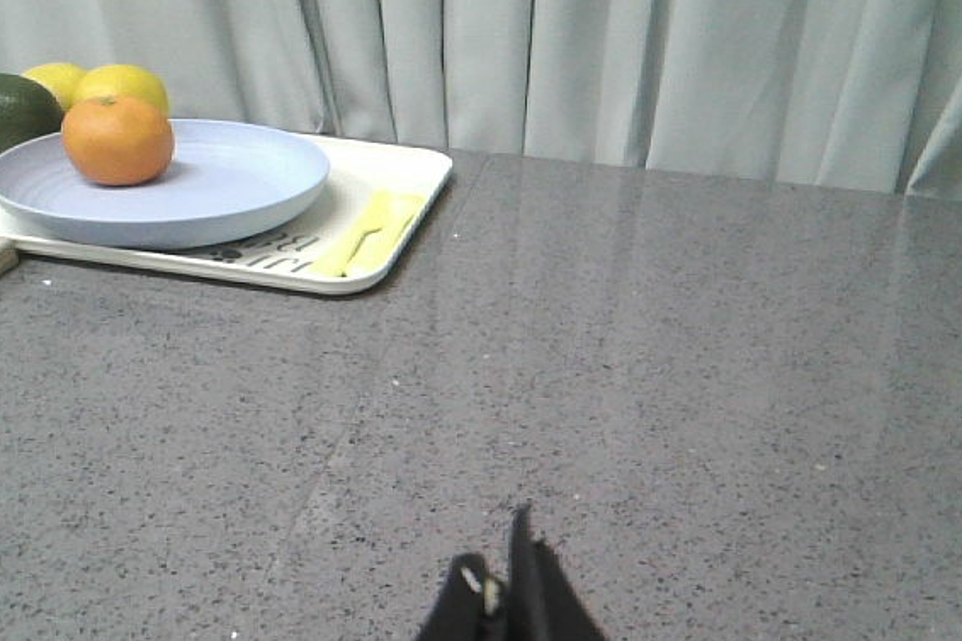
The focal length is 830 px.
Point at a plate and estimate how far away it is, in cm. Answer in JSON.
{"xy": [240, 179], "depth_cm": 67.3}
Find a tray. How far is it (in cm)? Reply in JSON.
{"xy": [376, 199], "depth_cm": 64.2}
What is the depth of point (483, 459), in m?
0.388
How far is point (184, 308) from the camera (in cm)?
48.8
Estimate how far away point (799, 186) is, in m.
0.746
